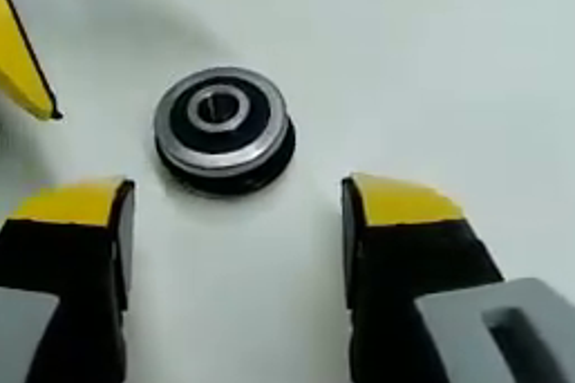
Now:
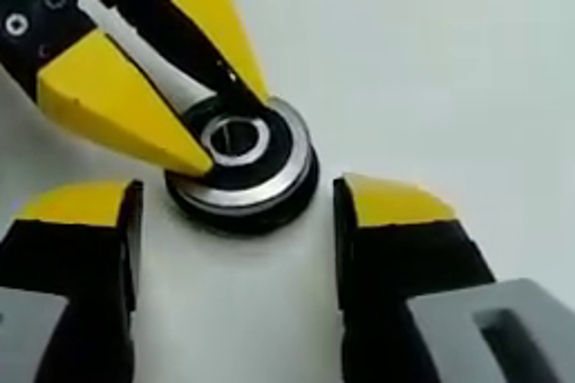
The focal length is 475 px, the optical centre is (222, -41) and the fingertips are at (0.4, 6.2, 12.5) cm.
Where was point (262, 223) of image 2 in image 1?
[240, 185]
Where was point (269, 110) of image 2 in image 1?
[250, 84]
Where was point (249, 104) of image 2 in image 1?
[232, 78]
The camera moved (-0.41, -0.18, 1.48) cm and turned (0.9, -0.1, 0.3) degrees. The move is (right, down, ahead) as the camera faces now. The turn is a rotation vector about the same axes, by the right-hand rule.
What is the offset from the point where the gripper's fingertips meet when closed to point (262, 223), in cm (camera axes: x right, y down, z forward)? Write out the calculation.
Match in image 1: (240, 185)
Lens distortion: too large to triangulate
Depth ~ 11.3 cm
Right of the camera ~ 1.1 cm
Down from the camera ~ 7.1 cm
From the fingertips = (right, down, depth) - fingertips = (1.1, 7.1, 11.3) - (0.4, 6.2, 12.5) = (0.7, 0.9, -1.2) cm
Is that point where the fingertips would close? yes
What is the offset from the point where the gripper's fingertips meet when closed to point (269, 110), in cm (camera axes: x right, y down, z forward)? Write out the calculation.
Match in image 1: (250, 84)
Lens distortion: too large to triangulate
Depth ~ 13.1 cm
Right of the camera ~ 1.3 cm
Down from the camera ~ 4.4 cm
From the fingertips = (right, down, depth) - fingertips = (1.3, 4.4, 13.1) - (0.4, 6.2, 12.5) = (0.9, -1.8, 0.6) cm
Is that point where the fingertips would close? no
